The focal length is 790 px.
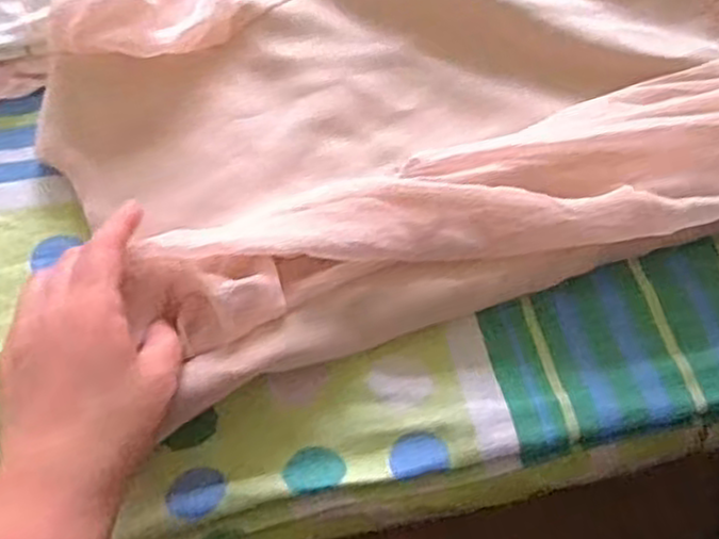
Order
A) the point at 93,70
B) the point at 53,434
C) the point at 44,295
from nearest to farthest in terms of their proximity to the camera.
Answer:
1. the point at 53,434
2. the point at 44,295
3. the point at 93,70

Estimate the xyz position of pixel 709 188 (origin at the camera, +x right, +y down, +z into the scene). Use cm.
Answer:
(21.7, -5.0, 45.9)

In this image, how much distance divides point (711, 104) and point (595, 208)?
0.382 ft

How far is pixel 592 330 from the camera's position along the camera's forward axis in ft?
1.570

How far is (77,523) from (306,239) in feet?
0.582

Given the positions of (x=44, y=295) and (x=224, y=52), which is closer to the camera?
(x=44, y=295)

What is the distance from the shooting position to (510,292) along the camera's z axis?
18.50 inches

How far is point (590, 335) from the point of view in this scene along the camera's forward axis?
478mm

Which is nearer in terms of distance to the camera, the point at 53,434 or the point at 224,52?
the point at 53,434

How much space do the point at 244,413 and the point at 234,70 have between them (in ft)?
0.746

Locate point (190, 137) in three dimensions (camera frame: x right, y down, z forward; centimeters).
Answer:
(-10.7, -8.8, 52.9)

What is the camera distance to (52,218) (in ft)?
1.715

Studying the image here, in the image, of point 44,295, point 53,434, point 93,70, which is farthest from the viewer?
point 93,70

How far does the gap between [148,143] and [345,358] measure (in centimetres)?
18.8

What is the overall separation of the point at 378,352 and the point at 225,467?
0.105m

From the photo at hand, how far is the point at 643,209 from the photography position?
44.8 cm

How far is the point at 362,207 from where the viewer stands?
0.471 m

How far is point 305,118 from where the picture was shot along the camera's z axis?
0.531 meters

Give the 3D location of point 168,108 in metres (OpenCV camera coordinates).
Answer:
(-0.121, -0.107, 0.530)

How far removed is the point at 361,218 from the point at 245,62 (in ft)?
0.514

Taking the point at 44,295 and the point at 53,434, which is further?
the point at 44,295

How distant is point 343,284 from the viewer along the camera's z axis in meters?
0.464

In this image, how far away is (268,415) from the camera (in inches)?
18.86
